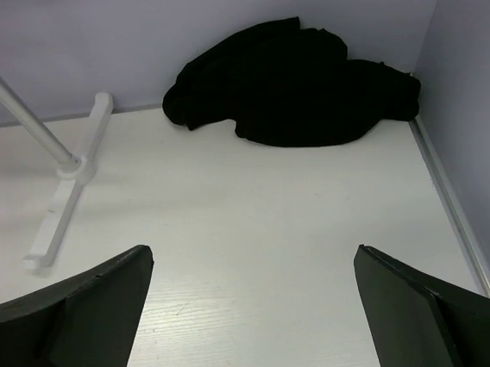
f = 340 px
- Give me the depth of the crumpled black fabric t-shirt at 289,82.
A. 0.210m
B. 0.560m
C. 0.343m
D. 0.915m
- B
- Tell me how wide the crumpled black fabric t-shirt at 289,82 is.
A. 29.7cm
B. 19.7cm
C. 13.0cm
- B
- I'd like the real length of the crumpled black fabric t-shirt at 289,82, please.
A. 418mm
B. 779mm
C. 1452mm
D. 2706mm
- A
